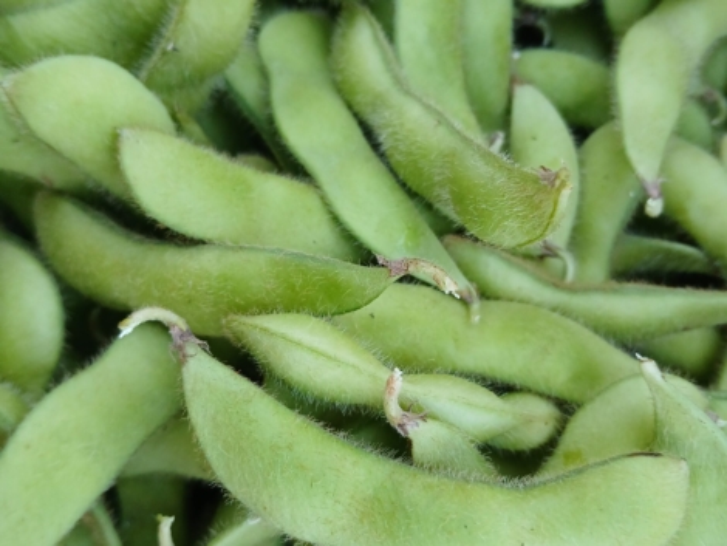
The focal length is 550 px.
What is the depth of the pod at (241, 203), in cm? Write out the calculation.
Edges: (120, 165), (364, 252)
Real size ~ 5.1 cm
Size in the image = sqrt((364 - 120)**2 + (252 - 165)**2) = 259 px
Distance = focal length * real size / size in the image = 550 * 5.1 / 259 = 10.8 cm
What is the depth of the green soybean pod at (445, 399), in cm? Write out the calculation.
Edges: (225, 321), (532, 447)
Real size ~ 5.6 cm
Size in the image = sqrt((532 - 225)**2 + (447 - 321)**2) = 332 px
Distance = focal length * real size / size in the image = 550 * 5.6 / 332 = 9.3 cm
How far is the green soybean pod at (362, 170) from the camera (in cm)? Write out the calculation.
Edges: (312, 11), (471, 303)
Real size ~ 6.5 cm
Size in the image = sqrt((471 - 312)**2 + (303 - 11)**2) = 332 px
Distance = focal length * real size / size in the image = 550 * 6.5 / 332 = 10.8 cm
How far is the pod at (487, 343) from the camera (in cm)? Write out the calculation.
Edges: (342, 314), (632, 373)
Real size ~ 5.3 cm
Size in the image = sqrt((632 - 342)**2 + (373 - 314)**2) = 296 px
Distance = focal length * real size / size in the image = 550 * 5.3 / 296 = 9.8 cm
